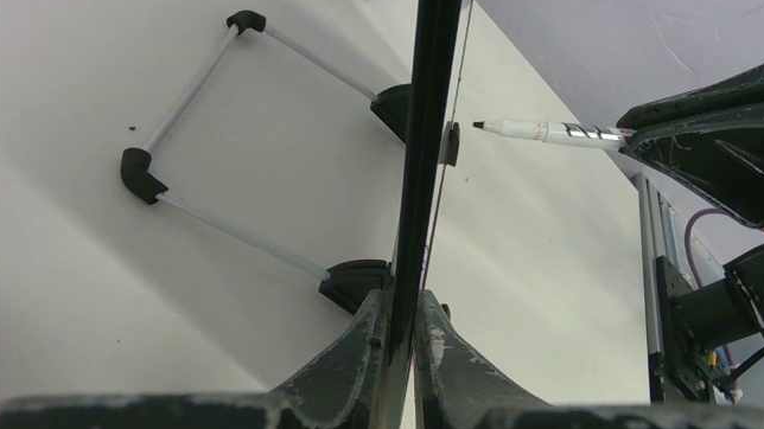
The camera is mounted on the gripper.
How far across, left or right, is the marker at (x=548, y=132) from the jaws? Round it.
=> 0.07 m right
Robot self-check: advance 0.05 m in gripper direction; still short of the marker at (x=548, y=132)? Return a boolean.
=> true
